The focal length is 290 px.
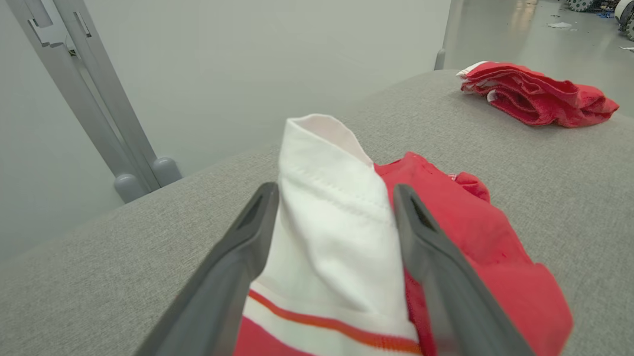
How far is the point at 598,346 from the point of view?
15.5 centimetres

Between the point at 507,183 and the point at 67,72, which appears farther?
the point at 67,72

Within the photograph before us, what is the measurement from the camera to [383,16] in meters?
0.751

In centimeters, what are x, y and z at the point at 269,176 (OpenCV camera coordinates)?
(-4.8, -0.2, 29.3)

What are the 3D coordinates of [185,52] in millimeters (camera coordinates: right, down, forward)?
(-229, -220, 504)

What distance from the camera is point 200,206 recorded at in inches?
10.33

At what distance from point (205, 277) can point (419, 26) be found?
39.04 inches

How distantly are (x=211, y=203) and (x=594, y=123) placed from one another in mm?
468

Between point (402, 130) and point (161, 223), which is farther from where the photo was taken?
point (402, 130)

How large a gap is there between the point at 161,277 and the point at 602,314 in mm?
293

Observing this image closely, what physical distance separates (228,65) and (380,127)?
1.175ft

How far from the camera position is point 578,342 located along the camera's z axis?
0.514 feet

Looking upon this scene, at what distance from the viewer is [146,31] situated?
45.4 centimetres

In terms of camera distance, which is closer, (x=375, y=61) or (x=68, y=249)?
(x=68, y=249)

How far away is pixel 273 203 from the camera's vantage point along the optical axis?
97mm

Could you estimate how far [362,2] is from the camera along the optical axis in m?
0.689

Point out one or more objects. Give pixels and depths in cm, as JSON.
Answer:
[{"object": "grey post", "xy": [96, 91], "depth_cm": 45.1}, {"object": "upright white collar", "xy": [332, 234], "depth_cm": 10.1}]

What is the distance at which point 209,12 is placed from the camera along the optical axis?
0.496m
